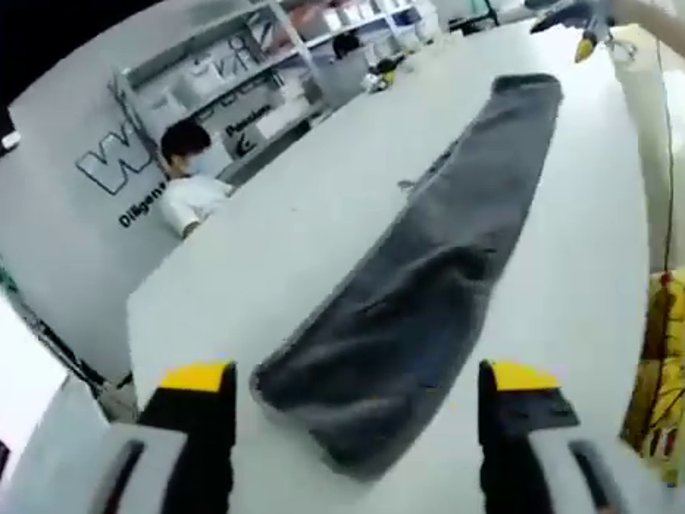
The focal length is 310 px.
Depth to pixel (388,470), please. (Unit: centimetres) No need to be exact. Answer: Looks like 19 cm.
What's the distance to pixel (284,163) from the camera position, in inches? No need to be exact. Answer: Close to 42 in.
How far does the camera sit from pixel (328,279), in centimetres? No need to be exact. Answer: 41 cm, roughly.
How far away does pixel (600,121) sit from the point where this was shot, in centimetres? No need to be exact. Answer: That's 32 cm.
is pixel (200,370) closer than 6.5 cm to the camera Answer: nope
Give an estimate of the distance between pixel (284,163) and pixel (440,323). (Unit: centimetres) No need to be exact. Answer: Roughly 96 cm.
